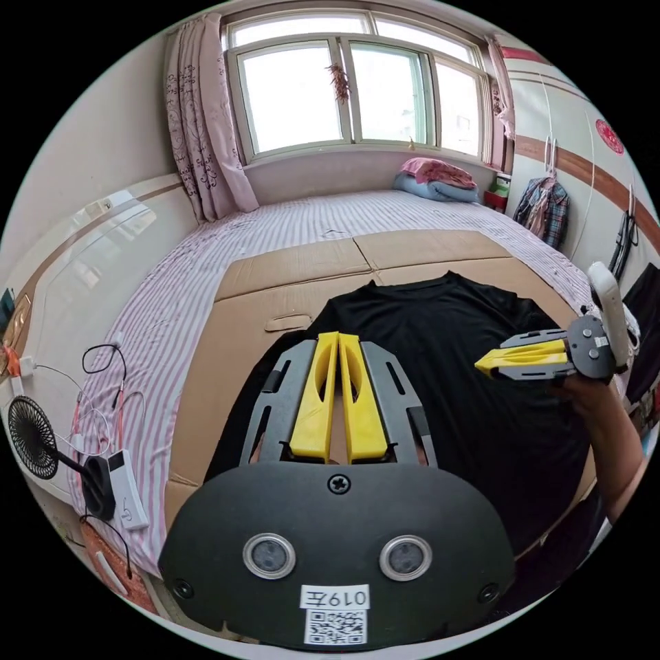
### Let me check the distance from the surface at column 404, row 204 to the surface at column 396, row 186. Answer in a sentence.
The 3D distance between the surface at column 404, row 204 and the surface at column 396, row 186 comes to 0.80 m.

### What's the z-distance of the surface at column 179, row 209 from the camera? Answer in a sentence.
Relative to the camera, the surface at column 179, row 209 sits at a depth of 1.21 m.

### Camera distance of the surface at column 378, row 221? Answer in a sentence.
The distance between the lens and the surface at column 378, row 221 is 1.08 m.

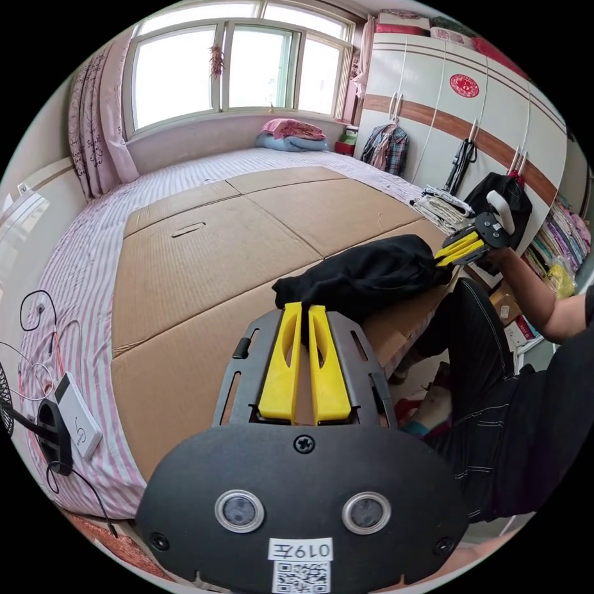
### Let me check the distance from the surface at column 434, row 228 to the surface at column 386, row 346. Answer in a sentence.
The 3D distance between the surface at column 434, row 228 and the surface at column 386, row 346 comes to 0.86 m.

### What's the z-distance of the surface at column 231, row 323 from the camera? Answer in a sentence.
Relative to the camera, the surface at column 231, row 323 sits at a depth of 0.36 m.

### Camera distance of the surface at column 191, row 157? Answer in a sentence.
The distance between the lens and the surface at column 191, row 157 is 1.60 m.

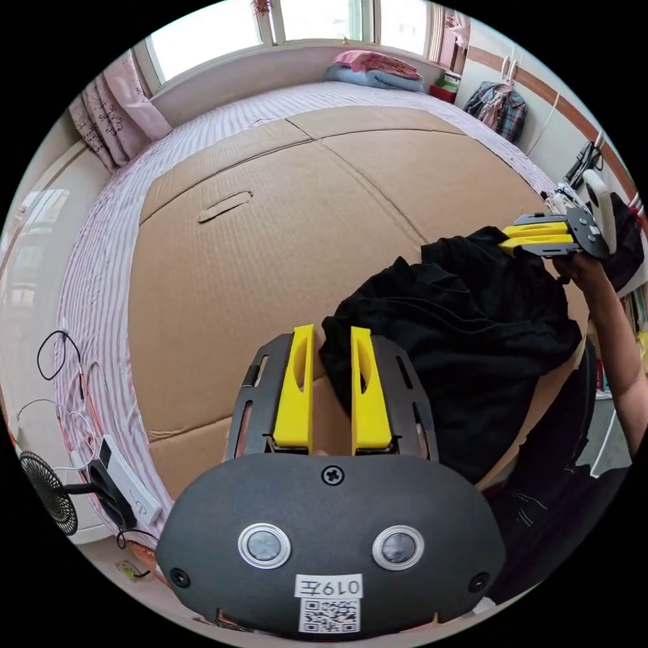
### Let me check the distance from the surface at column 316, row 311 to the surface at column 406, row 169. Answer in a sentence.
The 3D distance between the surface at column 316, row 311 and the surface at column 406, row 169 comes to 0.44 m.

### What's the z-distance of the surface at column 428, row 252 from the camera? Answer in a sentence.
Relative to the camera, the surface at column 428, row 252 sits at a depth of 0.27 m.

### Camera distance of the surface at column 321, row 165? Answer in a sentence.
The distance between the lens and the surface at column 321, row 165 is 0.36 m.

